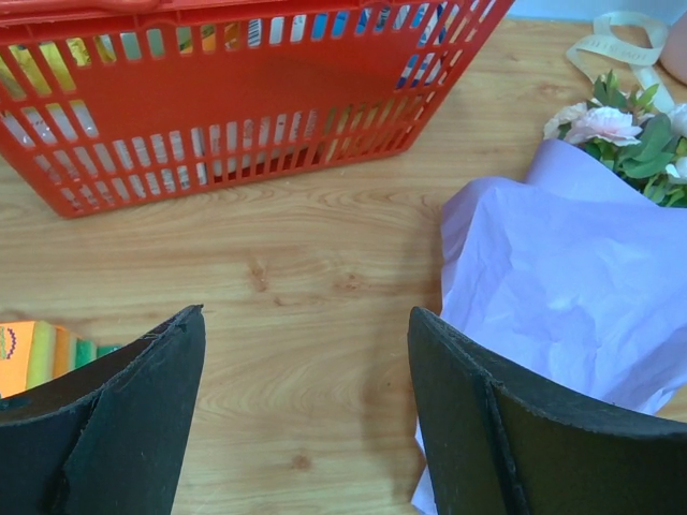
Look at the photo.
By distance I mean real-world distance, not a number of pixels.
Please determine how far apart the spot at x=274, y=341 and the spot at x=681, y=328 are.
Best guess: 14.1 inches.
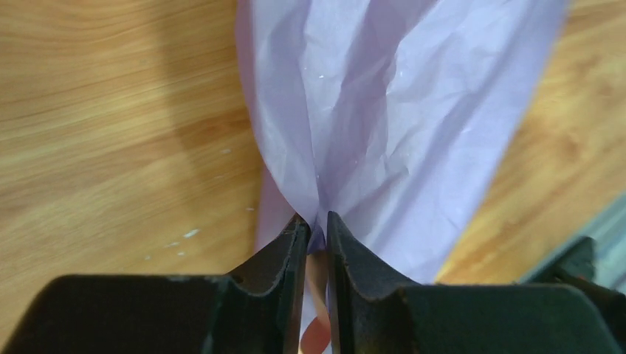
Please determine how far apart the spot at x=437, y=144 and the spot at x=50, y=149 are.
Best guess: 10.2 inches.
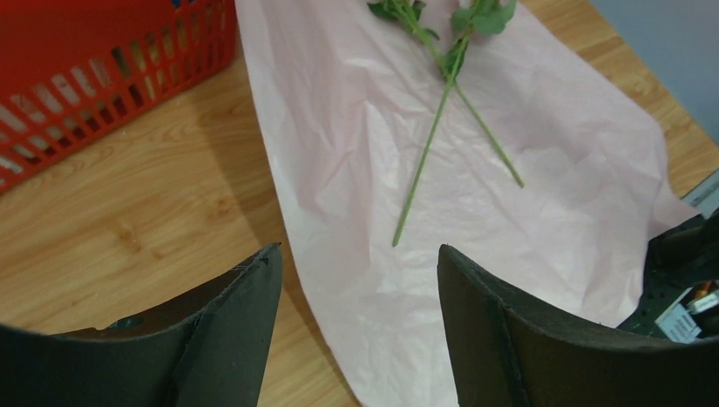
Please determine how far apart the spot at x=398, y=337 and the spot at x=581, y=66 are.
Best guess: 19.2 inches.
